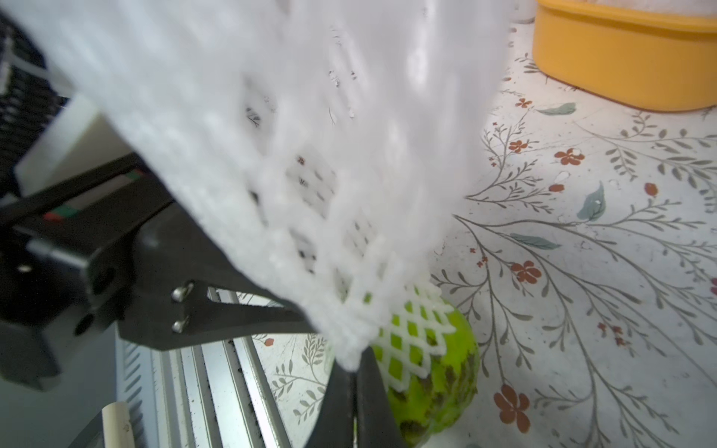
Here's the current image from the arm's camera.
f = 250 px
How far away from the viewer does the spot at pixel <141, 190> sit?
8.3 centimeters.
What's the camera depth reading for the spot at pixel <134, 209>?
7.7 centimeters.
Distance of the spot at pixel <584, 307> from the lens?
14.6 centimeters.
If you measured from the camera, would the spot at pixel <494, 140> or the spot at pixel <475, 268> be closer?
The spot at pixel <475, 268>.
